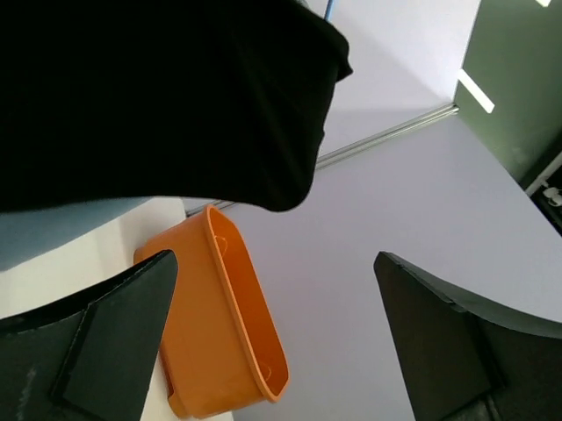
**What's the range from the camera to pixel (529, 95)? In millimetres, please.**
~2876 millimetres

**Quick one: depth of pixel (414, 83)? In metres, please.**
~1.01 metres

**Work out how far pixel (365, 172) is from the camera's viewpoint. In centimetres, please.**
~110 centimetres

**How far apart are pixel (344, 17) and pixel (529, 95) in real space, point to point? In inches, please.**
~115 inches

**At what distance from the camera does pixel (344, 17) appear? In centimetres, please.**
~79 centimetres

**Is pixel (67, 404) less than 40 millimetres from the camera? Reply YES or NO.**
NO

